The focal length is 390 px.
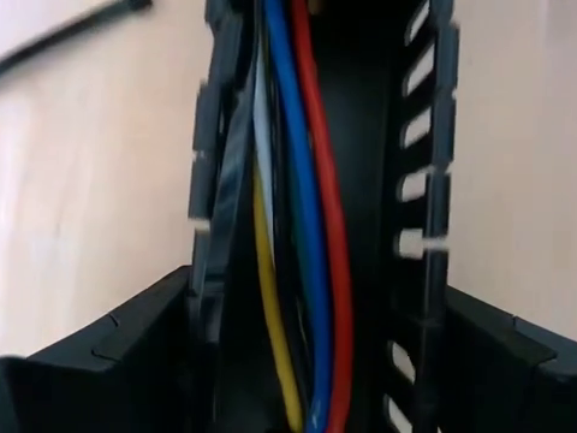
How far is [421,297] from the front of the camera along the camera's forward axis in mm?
85

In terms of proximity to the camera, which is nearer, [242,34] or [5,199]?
[242,34]

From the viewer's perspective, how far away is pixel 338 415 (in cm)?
9.8

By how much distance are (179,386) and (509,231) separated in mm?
102

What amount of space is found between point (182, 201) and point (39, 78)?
0.062 meters

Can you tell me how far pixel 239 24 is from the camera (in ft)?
0.284

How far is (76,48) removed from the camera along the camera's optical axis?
0.398 feet

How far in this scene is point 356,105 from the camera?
0.379 ft

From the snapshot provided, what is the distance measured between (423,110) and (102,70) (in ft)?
0.321

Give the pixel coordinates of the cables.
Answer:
(298, 143)

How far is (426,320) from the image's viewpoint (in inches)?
3.28

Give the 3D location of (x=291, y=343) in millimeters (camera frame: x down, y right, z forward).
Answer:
(33, 1, 101)

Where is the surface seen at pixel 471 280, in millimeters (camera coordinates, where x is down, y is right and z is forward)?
(19, 55, 119)

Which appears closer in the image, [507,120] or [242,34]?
[242,34]

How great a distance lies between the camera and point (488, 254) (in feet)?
0.392

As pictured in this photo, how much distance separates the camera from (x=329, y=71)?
0.116 m

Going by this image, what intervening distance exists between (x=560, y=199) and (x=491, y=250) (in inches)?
1.04
